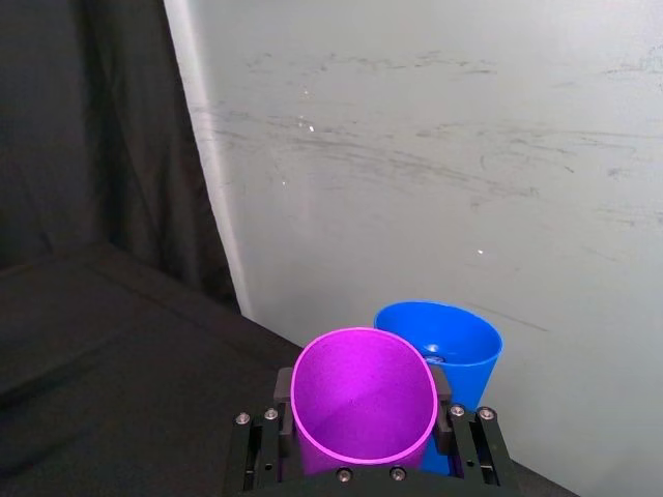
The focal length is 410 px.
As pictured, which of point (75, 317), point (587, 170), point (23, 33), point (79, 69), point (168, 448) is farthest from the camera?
point (79, 69)

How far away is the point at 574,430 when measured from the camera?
581mm

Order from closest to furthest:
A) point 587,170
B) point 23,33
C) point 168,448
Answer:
point 168,448 → point 587,170 → point 23,33

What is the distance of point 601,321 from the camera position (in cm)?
49.8

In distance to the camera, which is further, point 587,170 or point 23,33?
point 23,33

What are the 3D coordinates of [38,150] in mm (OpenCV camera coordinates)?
(-499, -169, 691)

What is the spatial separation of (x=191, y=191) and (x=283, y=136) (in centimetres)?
25.8

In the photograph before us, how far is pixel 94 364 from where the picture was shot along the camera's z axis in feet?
1.492

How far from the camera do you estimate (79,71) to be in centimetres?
69.1

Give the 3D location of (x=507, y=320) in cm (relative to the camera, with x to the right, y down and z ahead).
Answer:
(25.4, 10.3, 58.6)

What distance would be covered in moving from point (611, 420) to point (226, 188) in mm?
825

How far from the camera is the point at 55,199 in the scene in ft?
2.382

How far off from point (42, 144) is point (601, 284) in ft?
2.855

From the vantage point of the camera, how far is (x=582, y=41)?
41.0 cm

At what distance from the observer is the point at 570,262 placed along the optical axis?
0.497m

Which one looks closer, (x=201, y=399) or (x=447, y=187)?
(x=201, y=399)

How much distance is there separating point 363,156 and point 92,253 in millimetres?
497

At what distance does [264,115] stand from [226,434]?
1.920 ft

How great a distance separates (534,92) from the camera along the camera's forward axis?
456mm

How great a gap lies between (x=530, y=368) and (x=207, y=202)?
690mm

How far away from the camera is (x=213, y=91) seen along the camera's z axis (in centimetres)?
84.8

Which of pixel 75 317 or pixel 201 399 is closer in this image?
pixel 201 399

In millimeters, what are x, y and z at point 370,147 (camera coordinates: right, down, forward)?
(62, -159, 636)
